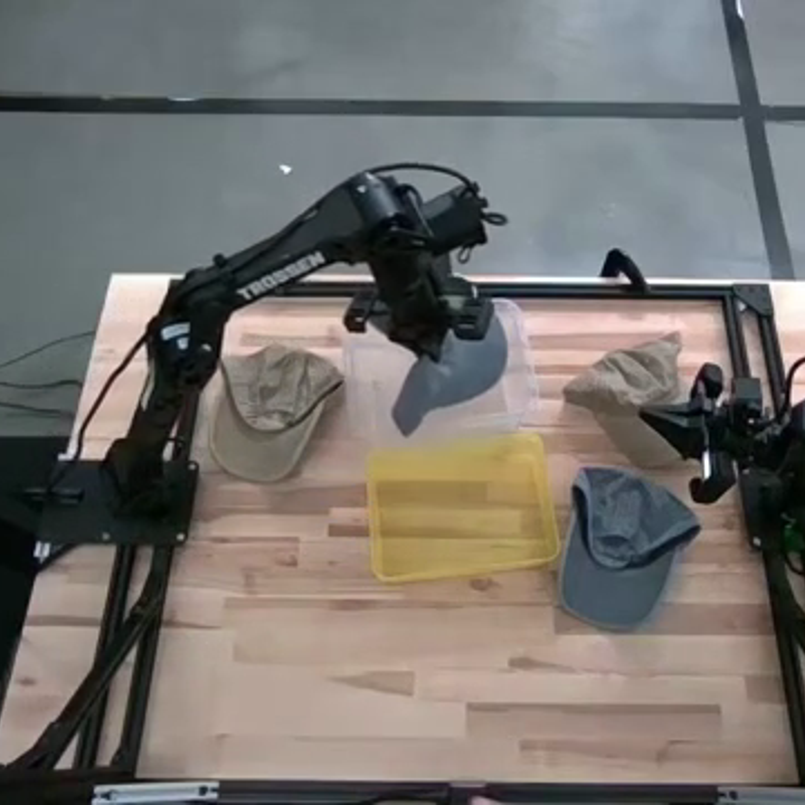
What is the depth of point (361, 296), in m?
0.876
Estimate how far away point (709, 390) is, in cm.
91.6
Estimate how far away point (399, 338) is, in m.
0.860
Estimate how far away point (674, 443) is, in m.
0.874
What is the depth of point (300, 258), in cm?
69.1
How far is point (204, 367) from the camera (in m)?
0.736
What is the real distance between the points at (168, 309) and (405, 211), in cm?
27.2
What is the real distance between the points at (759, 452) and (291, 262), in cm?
57.8
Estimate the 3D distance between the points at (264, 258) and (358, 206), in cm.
10.5
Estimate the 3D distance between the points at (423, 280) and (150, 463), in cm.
42.0
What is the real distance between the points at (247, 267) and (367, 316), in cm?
19.2
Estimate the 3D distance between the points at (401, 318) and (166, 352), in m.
0.255
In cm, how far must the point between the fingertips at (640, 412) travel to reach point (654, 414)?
1.7
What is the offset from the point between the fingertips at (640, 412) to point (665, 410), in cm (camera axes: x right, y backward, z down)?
2.9, 0.4, -0.3
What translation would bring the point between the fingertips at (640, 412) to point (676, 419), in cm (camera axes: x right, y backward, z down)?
4.0, 1.4, 0.8
